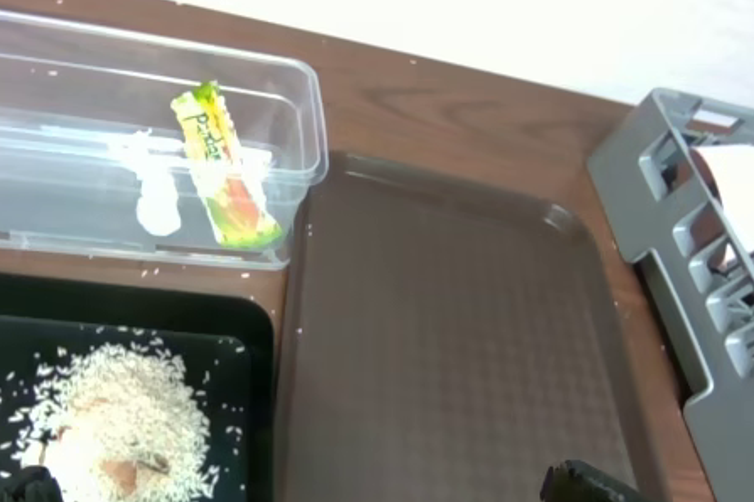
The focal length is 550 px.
Give me the depth of the yellow-green snack wrapper at (233, 196). -> ~38.4 centimetres
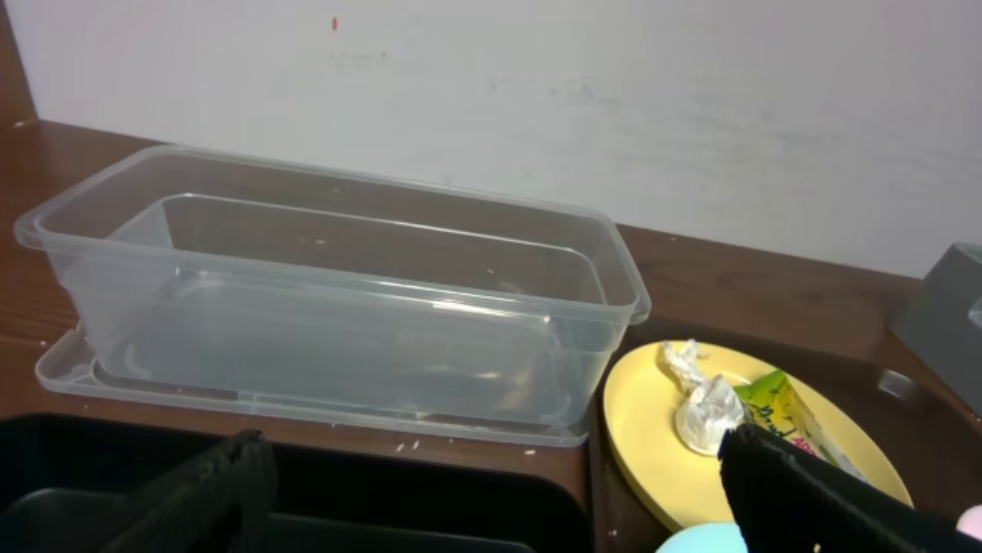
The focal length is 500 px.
Give me the depth of the black tray at (359, 501). -> ~24.0 centimetres
